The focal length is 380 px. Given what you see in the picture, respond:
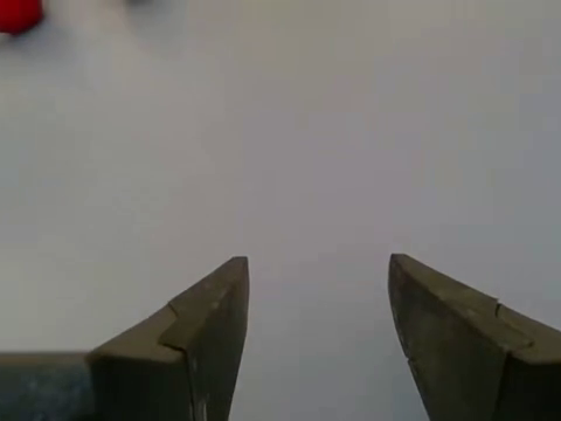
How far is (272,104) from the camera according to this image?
0.217m

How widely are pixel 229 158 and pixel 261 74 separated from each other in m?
0.066

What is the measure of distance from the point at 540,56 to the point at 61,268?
26.1 cm

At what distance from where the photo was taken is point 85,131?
0.827ft

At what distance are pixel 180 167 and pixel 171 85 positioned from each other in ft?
0.251

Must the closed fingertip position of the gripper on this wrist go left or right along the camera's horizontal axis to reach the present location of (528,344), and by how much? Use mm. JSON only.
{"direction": "right", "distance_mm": 27}

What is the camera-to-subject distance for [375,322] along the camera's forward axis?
0.456 ft

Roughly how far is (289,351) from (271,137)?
11.0 cm

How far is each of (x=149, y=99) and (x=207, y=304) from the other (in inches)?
8.32

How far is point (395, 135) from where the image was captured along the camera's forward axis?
183 mm

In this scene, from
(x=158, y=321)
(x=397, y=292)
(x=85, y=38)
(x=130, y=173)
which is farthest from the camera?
(x=85, y=38)

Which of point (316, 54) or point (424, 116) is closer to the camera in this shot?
point (424, 116)

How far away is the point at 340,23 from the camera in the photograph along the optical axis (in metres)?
0.242

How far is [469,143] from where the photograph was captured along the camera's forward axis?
0.169 m

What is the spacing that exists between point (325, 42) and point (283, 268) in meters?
0.151

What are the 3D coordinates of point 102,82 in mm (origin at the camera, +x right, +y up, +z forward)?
(-131, 94, 280)

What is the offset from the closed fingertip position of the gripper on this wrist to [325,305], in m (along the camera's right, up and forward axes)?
(0.006, -0.018, 0.038)

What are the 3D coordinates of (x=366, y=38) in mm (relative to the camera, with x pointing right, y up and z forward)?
(51, 103, 228)

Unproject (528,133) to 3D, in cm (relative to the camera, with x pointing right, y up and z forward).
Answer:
(10.8, 3.3, 16.4)

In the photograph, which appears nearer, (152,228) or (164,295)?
(164,295)

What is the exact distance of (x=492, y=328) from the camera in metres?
0.064

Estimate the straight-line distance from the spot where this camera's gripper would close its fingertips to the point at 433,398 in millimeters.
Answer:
41

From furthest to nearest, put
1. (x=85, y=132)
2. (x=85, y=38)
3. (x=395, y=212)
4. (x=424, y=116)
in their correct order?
(x=85, y=38), (x=85, y=132), (x=424, y=116), (x=395, y=212)

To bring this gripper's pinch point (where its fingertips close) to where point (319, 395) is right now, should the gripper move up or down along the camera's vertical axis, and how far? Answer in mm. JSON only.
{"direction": "down", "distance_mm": 45}

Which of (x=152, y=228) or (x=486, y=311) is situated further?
(x=152, y=228)

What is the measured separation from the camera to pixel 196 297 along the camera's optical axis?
0.261 feet

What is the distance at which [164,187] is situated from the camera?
0.204 m
